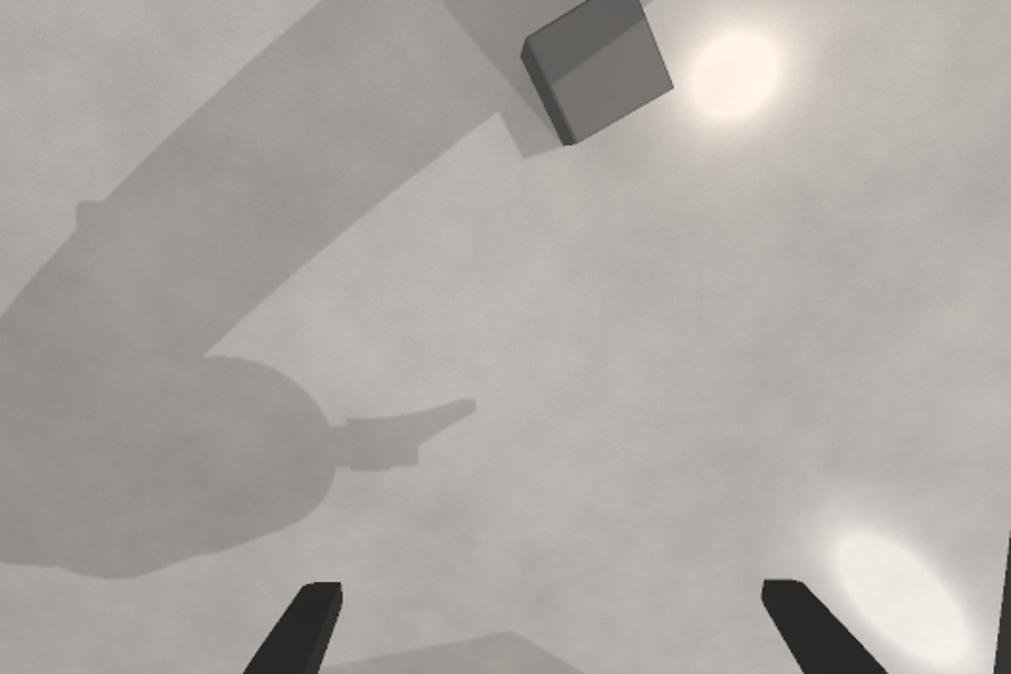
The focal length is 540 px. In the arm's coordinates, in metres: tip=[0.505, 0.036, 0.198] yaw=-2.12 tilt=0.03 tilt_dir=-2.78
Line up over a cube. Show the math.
Cube: at (594, 66)
Spot straight below the gripper: (518, 345)
Error right in the picture ≈ 0.021 m
Error up in the picture ≈ 0.101 m
Picture right, in the arm's axes = (cos(yaw), sin(yaw)) = (cos(-2.12), sin(-2.12)) = (-0.522, -0.853)
Picture up, in the arm's axes = (-sin(yaw), cos(yaw)) = (0.853, -0.522)
Move = error right × picture right + error up × picture up = 0.021 × (-0.522, -0.853) + 0.101 × (0.853, -0.522) = (0.075, -0.071) m
New position = tip + move = (0.505, 0.036) + (0.075, -0.071) = (0.580, -0.035) m
Length of the move = √(0.075² + (-0.071)²) = 0.103 m
Lined up before moving (within 0.02 m)? 0.103 ≥ 0.02, so no
